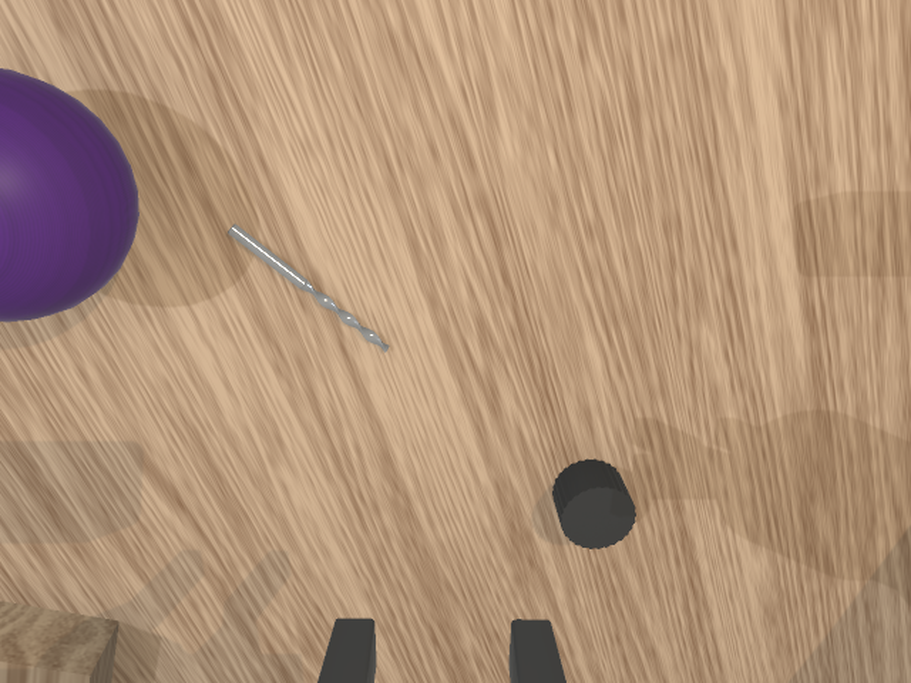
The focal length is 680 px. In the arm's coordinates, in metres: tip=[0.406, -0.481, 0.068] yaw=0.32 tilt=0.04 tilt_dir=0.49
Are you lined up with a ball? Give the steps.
Ball: at (59, 199)
Where the gripper would land: (432, 330)
Offset right in the picture ≈ -0.093 m
Offset up in the picture ≈ 0.057 m
Picture right, in the arm's axes = (cos(yaw), sin(yaw)) = (cos(0.32), sin(0.32)) = (0.949, 0.315)
Picture up, in the arm's axes = (-sin(yaw), cos(yaw)) = (-0.315, 0.949)
Move = offset right × picture right + offset up × picture up = -0.093 × (0.949, 0.315) + 0.057 × (-0.315, 0.949) = (-0.106, 0.025) m
New position = tip + move = (0.406, -0.481) + (-0.106, 0.025) = (0.300, -0.456) m
Distance to move = √((-0.106)² + 0.025²) = 0.109 m
Lined up (within 0.02 m)? 0.109 ≥ 0.02, so no
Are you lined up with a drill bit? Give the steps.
Drill bit: at (302, 282)
Where the gripper would land: (432, 330)
Offset right in the picture ≈ -0.044 m
Offset up in the picture ≈ 0.019 m
Picture right, in the arm's axes = (cos(yaw), sin(yaw)) = (cos(0.32), sin(0.32)) = (0.949, 0.315)
Picture up, in the arm's axes = (-sin(yaw), cos(yaw)) = (-0.315, 0.949)
Move = offset right × picture right + offset up × picture up = -0.044 × (0.949, 0.315) + 0.019 × (-0.315, 0.949) = (-0.048, 0.004) m
New position = tip + move = (0.406, -0.481) + (-0.048, 0.004) = (0.358, -0.477) m
Distance to move = √((-0.048)² + 0.004²) = 0.048 m
Lined up (within 0.02 m)? 0.048 ≥ 0.02, so no
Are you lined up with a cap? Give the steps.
Cap: at (592, 504)
Where the gripper would land: (432, 330)
Offset right in the picture ≈ 0.061 m
Offset up in the picture ≈ -0.063 m
Picture right, in the arm's axes = (cos(yaw), sin(yaw)) = (cos(0.32), sin(0.32)) = (0.949, 0.315)
Picture up, in the arm's axes = (-sin(yaw), cos(yaw)) = (-0.315, 0.949)
Move = offset right × picture right + offset up × picture up = 0.061 × (0.949, 0.315) + (-0.063) × (-0.315, 0.949) = (0.078, -0.041) m
New position = tip + move = (0.406, -0.481) + (0.078, -0.041) = (0.484, -0.522) m
Distance to move = √(0.078² + (-0.041)²) = 0.088 m
Lined up (within 0.02 m)? 0.088 ≥ 0.02, so no
